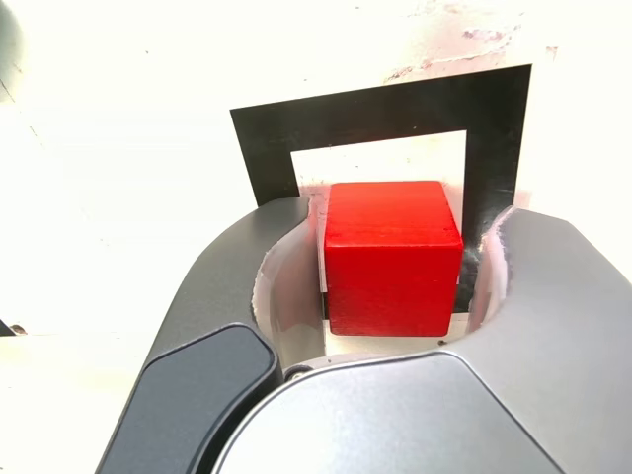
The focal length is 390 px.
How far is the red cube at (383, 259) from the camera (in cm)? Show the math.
Real span ≈ 3.9 cm
Edge pixels: (325, 259), (460, 259)
Span in the image = 460 - 325 = 135 px
Depth = focal length × real span / span in the image = 390 × 3.9 / 135 = 11.3 cm
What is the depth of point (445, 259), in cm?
11.1
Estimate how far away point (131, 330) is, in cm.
21.1
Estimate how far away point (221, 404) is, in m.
0.061
